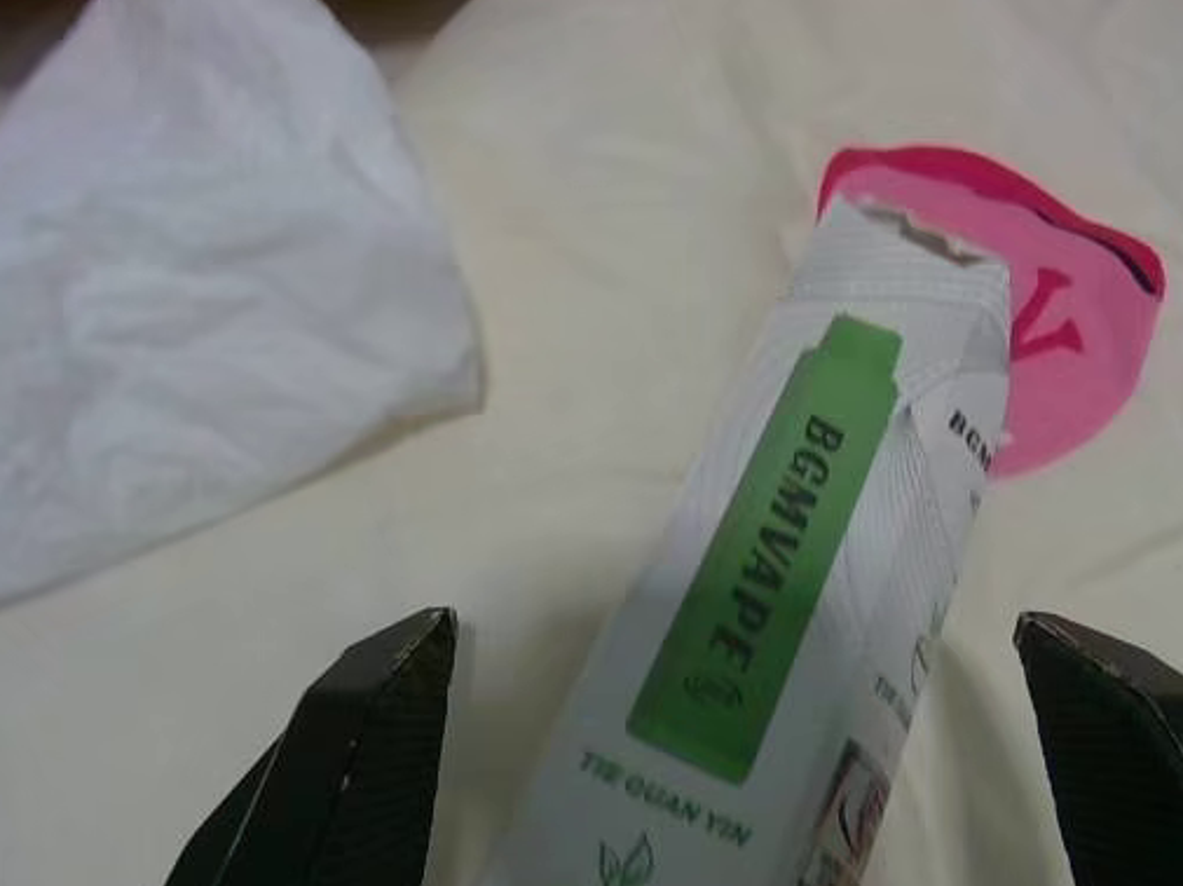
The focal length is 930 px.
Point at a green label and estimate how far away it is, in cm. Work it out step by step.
Position in the image: (717, 678)
Opposite edges: (722, 519), (829, 565)
Size in pixels = sqrt((829 - 722)**2 + (565 - 519)**2) = 116 px
Actual size ~ 1.5 cm
Distance from the camera = focal length * actual size / size in pixels = 930 * 1.5 / 116 = 12.0 cm
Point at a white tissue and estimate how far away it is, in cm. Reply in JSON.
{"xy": [186, 280], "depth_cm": 12.0}
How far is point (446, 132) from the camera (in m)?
0.155
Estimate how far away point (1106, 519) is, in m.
0.157
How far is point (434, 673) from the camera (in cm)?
10.3
